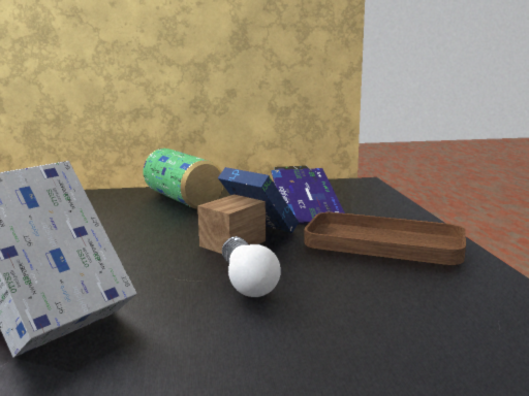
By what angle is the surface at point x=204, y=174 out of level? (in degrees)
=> 90 deg.
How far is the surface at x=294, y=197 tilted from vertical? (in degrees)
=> 73 deg.
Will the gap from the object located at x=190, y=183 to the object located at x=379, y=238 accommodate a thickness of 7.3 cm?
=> Yes.
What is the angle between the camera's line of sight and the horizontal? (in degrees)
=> 16 deg.
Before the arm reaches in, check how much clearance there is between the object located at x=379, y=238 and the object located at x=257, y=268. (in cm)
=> 8.6 cm.
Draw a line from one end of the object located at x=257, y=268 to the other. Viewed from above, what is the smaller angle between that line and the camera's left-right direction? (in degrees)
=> 68 deg.
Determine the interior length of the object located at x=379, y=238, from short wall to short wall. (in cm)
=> 16.0 cm.
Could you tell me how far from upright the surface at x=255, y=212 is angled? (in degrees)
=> 0 deg.
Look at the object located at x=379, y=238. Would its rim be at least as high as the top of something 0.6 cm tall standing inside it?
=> Yes.
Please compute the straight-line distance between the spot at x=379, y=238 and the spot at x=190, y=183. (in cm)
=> 25.0 cm.
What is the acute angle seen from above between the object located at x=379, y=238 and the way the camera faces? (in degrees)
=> 70 deg.
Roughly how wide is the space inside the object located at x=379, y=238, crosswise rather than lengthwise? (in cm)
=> 7.7 cm.
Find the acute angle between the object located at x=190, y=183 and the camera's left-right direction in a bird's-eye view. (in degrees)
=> 53 deg.
